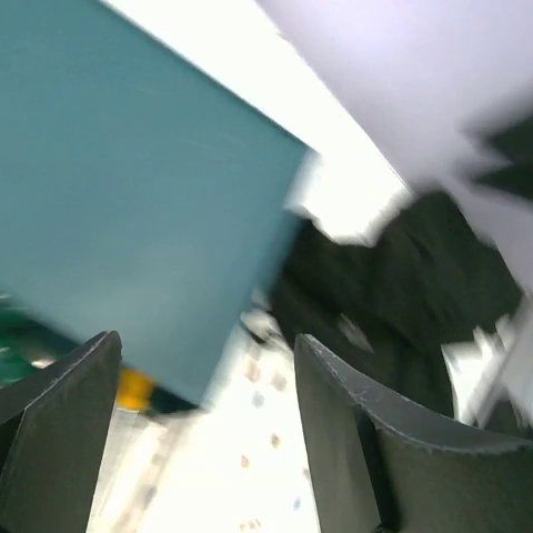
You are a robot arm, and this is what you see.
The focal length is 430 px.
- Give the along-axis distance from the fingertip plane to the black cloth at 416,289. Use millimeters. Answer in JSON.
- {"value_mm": 250}
